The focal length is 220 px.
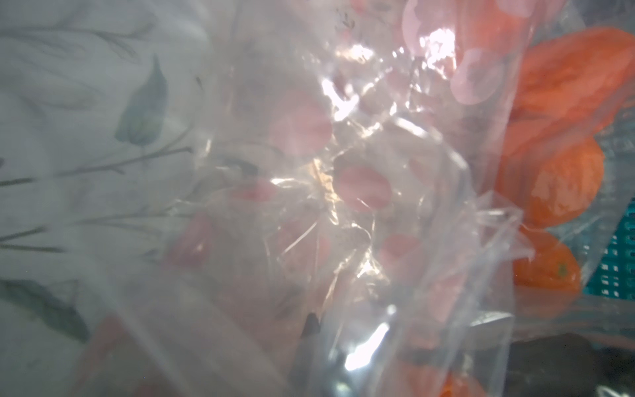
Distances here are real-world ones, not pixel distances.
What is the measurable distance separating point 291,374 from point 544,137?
0.193 metres

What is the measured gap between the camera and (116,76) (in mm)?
86

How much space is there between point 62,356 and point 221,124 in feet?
0.314

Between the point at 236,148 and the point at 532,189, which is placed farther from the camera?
the point at 532,189

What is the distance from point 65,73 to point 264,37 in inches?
3.16

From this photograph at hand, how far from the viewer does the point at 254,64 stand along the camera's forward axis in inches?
4.38

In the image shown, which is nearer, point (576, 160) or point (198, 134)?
point (198, 134)

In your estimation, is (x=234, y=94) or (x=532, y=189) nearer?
(x=234, y=94)

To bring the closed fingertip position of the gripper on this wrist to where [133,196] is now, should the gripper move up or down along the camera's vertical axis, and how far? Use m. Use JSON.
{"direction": "up", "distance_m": 0.051}

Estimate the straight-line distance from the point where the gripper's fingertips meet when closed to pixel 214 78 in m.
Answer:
0.113

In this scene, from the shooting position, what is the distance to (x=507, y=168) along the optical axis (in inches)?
5.92

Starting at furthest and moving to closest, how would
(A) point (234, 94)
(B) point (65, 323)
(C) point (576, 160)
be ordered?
(C) point (576, 160), (A) point (234, 94), (B) point (65, 323)

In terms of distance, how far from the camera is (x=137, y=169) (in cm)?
8.8

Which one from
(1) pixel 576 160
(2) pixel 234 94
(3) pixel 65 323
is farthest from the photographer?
(1) pixel 576 160

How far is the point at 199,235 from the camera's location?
0.315 ft

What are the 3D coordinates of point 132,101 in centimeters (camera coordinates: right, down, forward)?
(-7.3, -3.6, 8.8)

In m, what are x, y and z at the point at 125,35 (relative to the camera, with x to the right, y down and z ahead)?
(-0.076, -0.061, 0.088)

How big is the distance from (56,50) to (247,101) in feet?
0.216

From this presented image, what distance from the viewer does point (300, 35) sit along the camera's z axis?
0.122 m

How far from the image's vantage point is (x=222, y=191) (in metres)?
0.102

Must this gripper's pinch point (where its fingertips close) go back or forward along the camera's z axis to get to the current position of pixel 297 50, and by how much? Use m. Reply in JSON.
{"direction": "forward", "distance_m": 0.025}

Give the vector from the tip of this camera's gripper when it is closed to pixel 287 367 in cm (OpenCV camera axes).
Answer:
(-1.4, 2.3, 0.8)

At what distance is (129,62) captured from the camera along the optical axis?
88 mm

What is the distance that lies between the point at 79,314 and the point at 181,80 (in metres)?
0.091

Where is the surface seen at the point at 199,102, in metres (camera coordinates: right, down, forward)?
(-0.053, -0.040, 0.099)

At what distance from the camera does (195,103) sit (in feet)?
0.323

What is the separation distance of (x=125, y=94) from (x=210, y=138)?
0.033 meters
